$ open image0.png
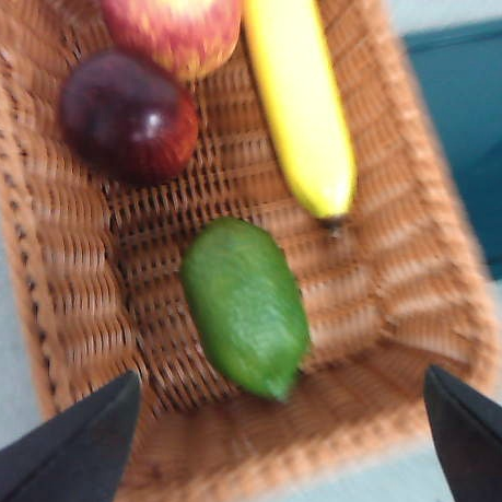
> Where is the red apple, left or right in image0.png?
Left
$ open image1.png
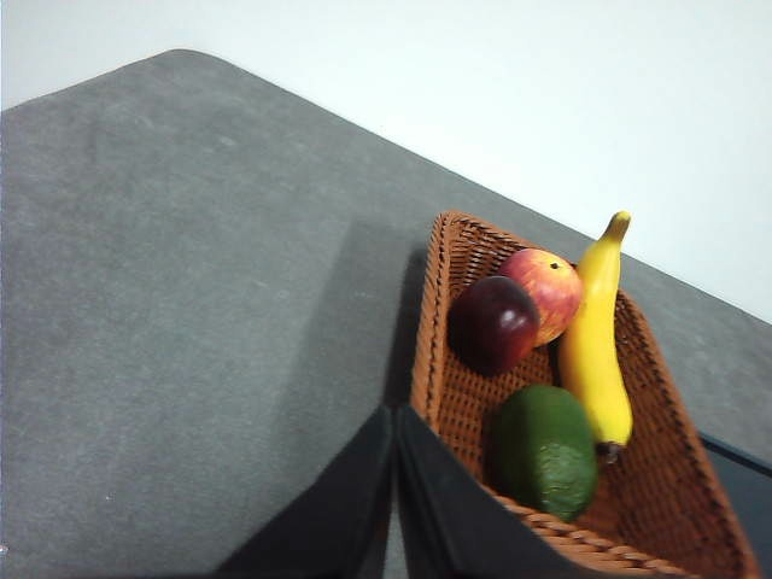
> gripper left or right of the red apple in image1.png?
Left
